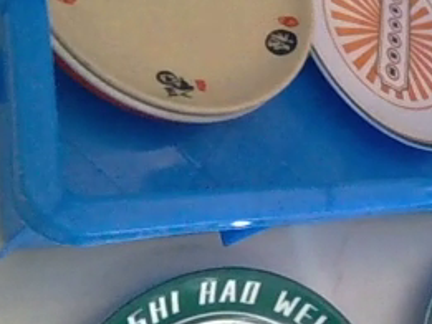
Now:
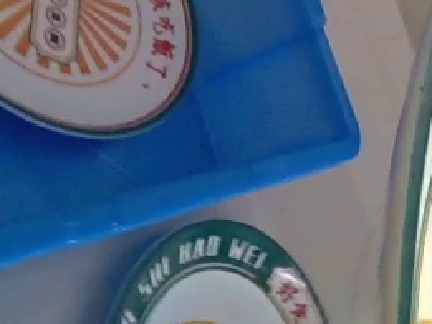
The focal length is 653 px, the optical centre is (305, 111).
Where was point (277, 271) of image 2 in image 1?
out of view
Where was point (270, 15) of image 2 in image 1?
out of view
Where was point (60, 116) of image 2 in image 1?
[398, 129]
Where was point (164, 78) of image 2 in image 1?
out of view
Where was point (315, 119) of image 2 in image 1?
out of view
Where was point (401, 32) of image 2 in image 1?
out of view
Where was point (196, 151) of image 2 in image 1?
out of view
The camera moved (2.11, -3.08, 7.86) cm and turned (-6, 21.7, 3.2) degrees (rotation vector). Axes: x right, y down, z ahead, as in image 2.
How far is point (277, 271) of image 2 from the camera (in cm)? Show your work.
Match in image 1: out of view, so can't triangulate
Depth by eye ~ 39.8 cm
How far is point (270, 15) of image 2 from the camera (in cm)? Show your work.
Match in image 1: out of view, so can't triangulate
Depth by eye ~ 37.8 cm
